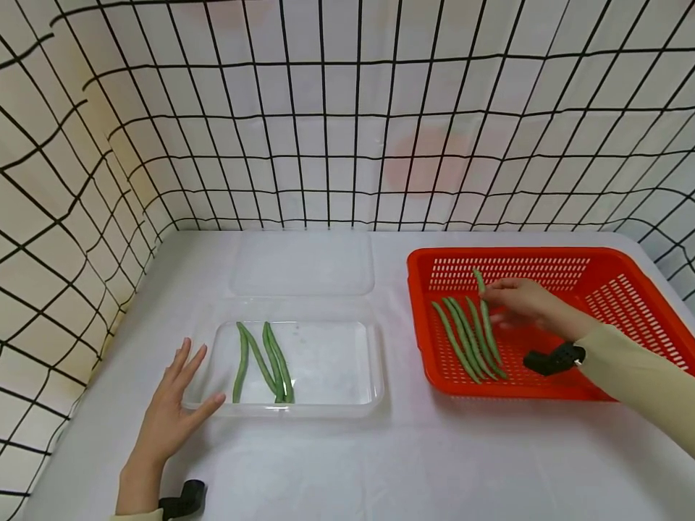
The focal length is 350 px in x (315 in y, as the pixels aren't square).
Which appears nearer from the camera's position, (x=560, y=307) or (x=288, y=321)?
(x=560, y=307)

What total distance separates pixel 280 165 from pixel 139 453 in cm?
54.4

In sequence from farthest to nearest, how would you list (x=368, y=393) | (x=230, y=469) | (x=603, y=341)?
(x=368, y=393) > (x=230, y=469) > (x=603, y=341)

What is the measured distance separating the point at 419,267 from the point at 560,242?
357mm

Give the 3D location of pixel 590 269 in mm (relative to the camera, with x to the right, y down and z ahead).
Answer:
(402, 17, 627)

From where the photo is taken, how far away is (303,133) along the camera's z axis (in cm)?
61.1

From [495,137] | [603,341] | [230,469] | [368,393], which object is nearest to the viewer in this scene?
[603,341]

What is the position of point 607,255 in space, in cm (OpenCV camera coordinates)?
(41.3, -0.8, 60.5)

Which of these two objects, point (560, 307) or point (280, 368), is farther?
point (280, 368)

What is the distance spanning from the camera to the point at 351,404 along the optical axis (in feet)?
1.73

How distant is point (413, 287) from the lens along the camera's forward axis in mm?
554

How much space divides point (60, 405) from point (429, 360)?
0.52m

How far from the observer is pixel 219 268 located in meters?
0.71

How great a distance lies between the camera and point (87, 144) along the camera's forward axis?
0.47 meters

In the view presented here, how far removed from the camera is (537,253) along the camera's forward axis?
0.63 metres

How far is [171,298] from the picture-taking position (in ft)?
2.13

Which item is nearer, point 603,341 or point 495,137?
point 603,341

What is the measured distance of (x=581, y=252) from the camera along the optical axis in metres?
0.61

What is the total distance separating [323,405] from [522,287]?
0.34m

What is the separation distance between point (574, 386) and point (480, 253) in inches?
10.02

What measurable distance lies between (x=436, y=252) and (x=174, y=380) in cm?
46.3

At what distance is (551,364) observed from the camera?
445 mm

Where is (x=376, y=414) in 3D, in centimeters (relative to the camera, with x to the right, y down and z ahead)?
(4.2, 25.0, 51.6)
